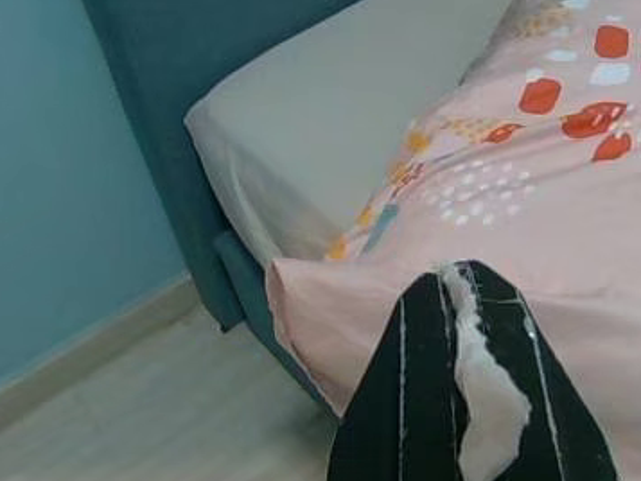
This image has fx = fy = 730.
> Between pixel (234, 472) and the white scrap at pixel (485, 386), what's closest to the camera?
Going with the white scrap at pixel (485, 386).
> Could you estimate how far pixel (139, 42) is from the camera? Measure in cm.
About 78.5 cm.
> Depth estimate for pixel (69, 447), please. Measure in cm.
104.8 cm or so.
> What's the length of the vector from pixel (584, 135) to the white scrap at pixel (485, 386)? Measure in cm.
Around 38.1 cm.
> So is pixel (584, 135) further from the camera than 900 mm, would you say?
nope
